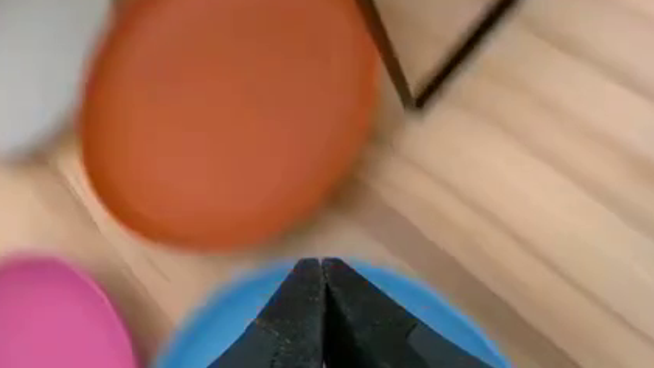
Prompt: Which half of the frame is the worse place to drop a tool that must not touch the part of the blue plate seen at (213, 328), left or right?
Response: left

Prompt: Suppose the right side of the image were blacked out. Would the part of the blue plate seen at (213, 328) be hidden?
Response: no

